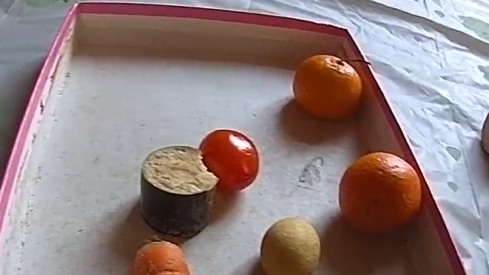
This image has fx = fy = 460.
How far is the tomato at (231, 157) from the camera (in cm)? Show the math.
Physical size ≈ 3.0 cm
Edges: (213, 131), (250, 184)
Size in the image = √((250 - 213)² + (184 - 131)²) = 65 px
Distance from the camera = focal length · physical size / size in the image = 460 · 3.0 / 65 = 21.2 cm
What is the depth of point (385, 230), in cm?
20.5
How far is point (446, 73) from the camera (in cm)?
35.0
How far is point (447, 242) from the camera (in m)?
0.192
